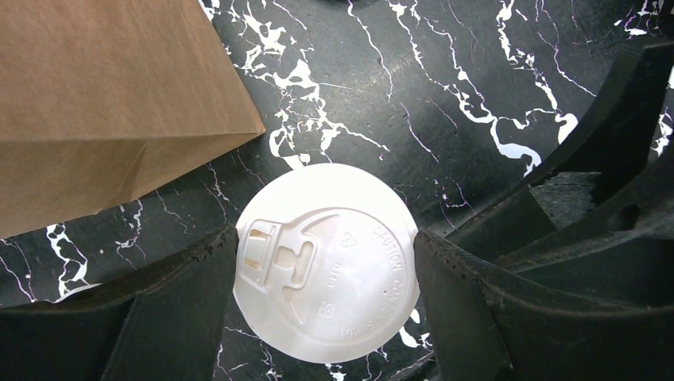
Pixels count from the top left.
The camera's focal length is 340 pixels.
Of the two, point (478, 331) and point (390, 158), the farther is point (390, 158).
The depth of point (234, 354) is 27 cm.
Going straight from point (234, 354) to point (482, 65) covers 30 cm.
